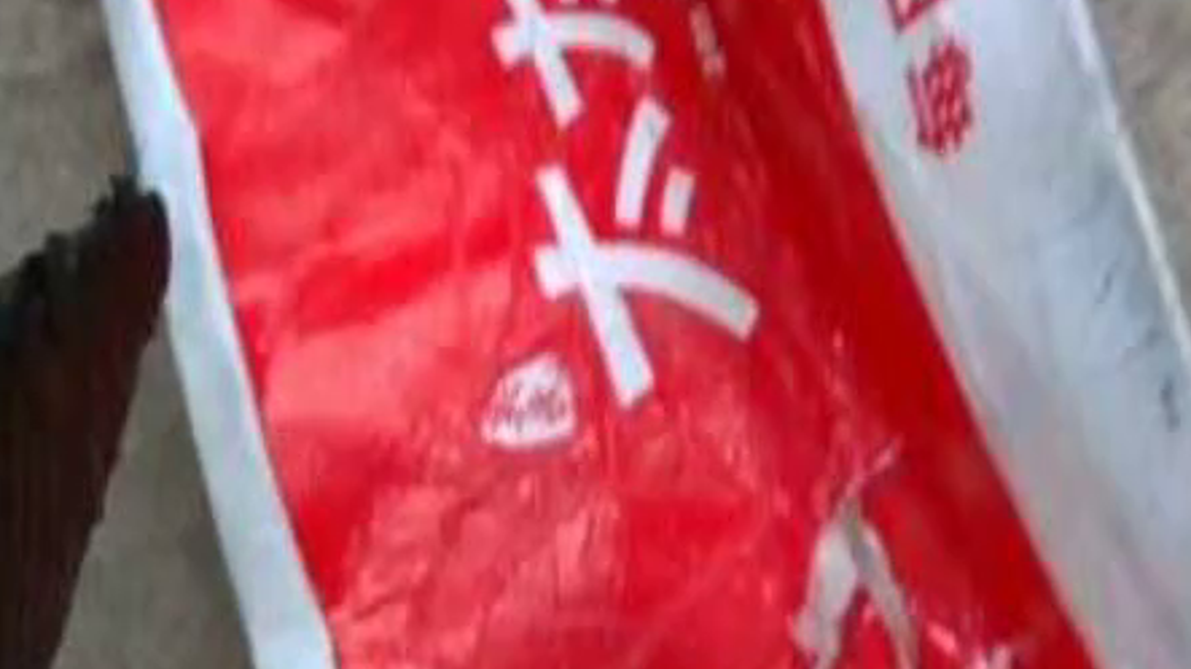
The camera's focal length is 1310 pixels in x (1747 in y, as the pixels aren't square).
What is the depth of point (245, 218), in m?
0.133
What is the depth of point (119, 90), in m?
0.150
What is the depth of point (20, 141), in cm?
14.6
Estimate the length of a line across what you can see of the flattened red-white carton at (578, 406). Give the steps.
Physical size ≈ 8.9 cm
Edges: (213, 502), (1162, 255)
Size in pixels = √((1162 - 213)² + (502 - 255)²) = 981 px
